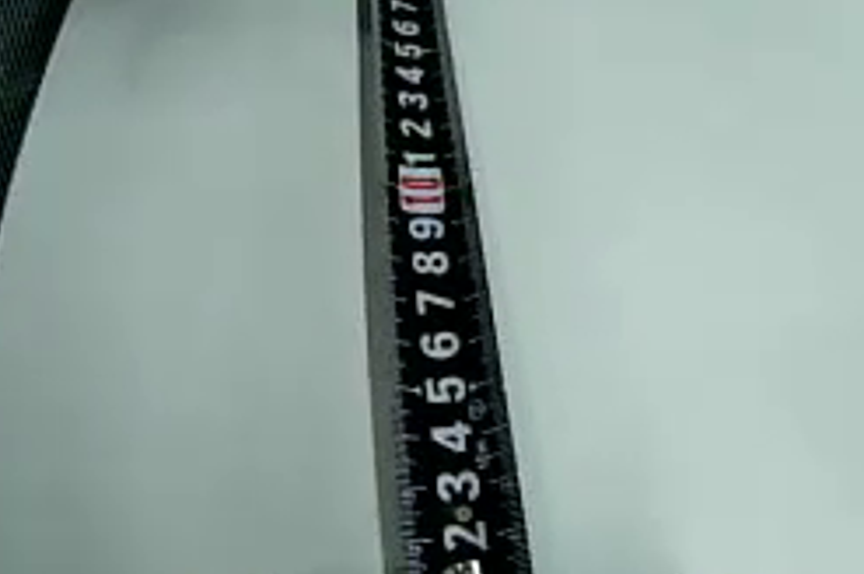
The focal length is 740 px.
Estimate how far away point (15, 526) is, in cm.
13.8
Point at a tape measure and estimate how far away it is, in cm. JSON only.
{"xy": [459, 558], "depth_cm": 12.4}
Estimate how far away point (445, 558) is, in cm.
12.4
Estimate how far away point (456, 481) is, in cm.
13.3
